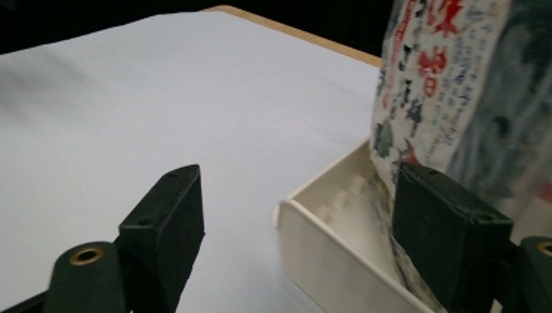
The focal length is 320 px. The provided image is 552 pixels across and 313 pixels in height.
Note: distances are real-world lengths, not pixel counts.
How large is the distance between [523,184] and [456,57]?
0.060 meters

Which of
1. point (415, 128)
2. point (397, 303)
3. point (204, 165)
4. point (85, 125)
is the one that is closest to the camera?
point (397, 303)

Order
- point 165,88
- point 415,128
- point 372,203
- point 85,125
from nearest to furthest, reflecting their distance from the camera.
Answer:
point 415,128 → point 372,203 → point 85,125 → point 165,88

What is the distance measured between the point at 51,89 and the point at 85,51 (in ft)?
0.401

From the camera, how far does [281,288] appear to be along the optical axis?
0.737 feet

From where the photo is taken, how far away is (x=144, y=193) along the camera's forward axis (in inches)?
11.42

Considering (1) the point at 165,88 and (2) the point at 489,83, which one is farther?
(1) the point at 165,88

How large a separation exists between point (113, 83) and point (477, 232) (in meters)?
0.468

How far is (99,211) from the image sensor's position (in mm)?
274

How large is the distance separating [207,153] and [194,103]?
0.102m

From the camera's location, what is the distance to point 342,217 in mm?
268

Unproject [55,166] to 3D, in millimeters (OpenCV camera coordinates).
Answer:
(-218, 10, 313)

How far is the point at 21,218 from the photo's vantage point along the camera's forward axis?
26.5cm

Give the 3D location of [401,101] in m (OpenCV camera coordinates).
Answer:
(0.070, -0.030, 0.179)

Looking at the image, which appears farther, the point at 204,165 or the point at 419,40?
the point at 204,165

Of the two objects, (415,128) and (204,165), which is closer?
(415,128)

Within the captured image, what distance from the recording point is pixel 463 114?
0.141 metres

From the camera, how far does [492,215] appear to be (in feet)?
0.228

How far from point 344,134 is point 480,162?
0.230 meters

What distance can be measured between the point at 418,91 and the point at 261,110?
249 mm

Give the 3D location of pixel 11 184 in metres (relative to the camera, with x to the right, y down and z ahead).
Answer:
(-0.247, 0.026, 0.294)

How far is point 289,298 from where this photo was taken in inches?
8.62

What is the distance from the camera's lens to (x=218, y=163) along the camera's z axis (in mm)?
322
